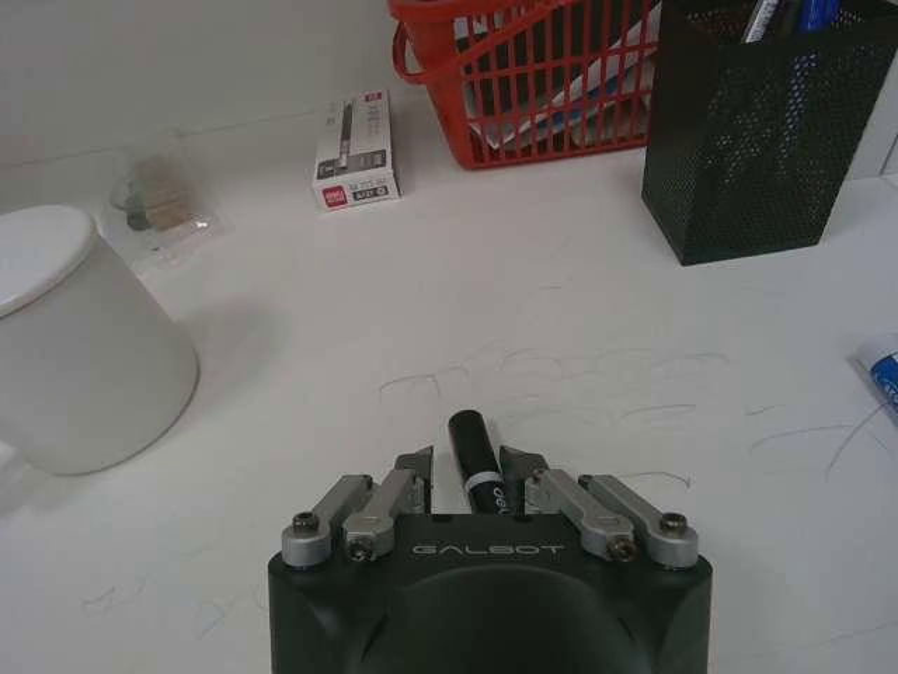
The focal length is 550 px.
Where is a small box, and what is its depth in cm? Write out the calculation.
Position in the image: (354, 162)
Edge pixels: (318, 154), (390, 146)
Apparent span = √((390 - 318)² + (154 - 146)²) = 72 px
Real span ≈ 5.6 cm
Distance from the camera = focal length · real span / apparent span = 550 · 5.6 / 72 = 42.8 cm
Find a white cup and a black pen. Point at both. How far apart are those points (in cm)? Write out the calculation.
White cup: at (98, 368), depth ≈ 23.6 cm
Black pen: at (479, 466), depth ≈ 21.2 cm
Difference in the image plane ≈ 16.7 cm
Depth difference = 23.6 - 21.2 = 2.4 cm
Straight-line distance = √(difference in the image plane² + depth difference²) = √(16.7² + 2.4²) = 16.9 cm
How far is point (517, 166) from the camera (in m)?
0.391
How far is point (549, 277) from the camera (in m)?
0.305
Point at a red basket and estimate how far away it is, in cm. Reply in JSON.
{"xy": [507, 70], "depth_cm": 33.0}
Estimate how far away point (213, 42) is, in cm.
47.9
